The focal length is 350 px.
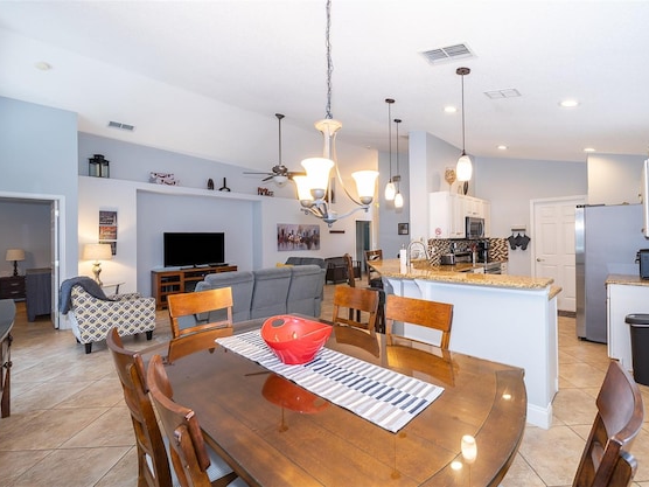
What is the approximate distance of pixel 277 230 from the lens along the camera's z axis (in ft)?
28.8

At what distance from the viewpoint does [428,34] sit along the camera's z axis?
2.41 meters

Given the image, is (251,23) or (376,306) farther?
(251,23)

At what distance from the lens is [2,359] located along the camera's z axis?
2.69m

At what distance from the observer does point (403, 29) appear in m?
2.41

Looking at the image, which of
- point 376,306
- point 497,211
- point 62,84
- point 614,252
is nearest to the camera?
point 376,306

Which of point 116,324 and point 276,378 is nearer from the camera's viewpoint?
point 276,378

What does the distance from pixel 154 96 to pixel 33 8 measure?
2013 millimetres

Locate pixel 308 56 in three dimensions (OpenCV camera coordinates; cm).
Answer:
(-13, -164, 310)

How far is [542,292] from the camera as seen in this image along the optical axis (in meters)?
2.33

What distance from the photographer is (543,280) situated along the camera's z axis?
96.1 inches

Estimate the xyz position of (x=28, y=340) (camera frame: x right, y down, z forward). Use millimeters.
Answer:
(-3891, 1280, 4850)

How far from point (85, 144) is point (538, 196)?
25.6 feet

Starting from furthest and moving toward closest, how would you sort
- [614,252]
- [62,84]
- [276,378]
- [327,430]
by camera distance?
[62,84]
[614,252]
[276,378]
[327,430]

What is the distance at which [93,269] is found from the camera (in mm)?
5792

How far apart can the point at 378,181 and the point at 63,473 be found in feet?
22.9

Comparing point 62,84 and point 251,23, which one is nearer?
point 251,23

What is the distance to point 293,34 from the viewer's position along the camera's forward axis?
2749mm

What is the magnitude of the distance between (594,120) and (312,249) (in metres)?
7.04

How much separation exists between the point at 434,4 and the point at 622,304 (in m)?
3.34

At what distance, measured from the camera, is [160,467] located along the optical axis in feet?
4.25

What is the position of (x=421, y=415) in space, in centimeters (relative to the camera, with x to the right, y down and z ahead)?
(31, 54, 110)

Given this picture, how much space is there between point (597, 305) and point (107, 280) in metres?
7.31
